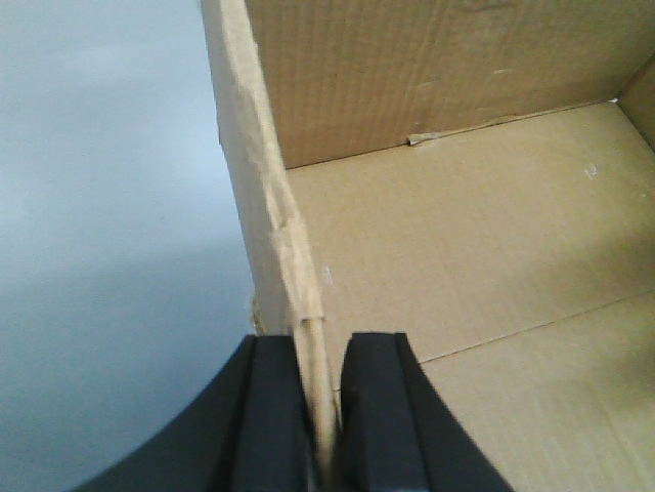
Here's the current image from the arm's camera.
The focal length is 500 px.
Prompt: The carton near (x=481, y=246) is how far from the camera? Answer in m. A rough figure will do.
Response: 0.33 m.

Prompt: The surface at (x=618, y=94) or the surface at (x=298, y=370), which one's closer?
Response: The surface at (x=298, y=370).

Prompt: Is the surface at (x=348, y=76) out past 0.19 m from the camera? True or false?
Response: True.

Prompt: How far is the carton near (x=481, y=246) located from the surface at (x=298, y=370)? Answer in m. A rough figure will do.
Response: 0.26 m.

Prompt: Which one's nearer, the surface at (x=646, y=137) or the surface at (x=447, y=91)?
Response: The surface at (x=447, y=91).

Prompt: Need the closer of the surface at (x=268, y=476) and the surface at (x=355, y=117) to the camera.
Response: The surface at (x=268, y=476).

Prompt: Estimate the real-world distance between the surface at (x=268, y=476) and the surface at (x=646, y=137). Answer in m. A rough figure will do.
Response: 0.41 m.

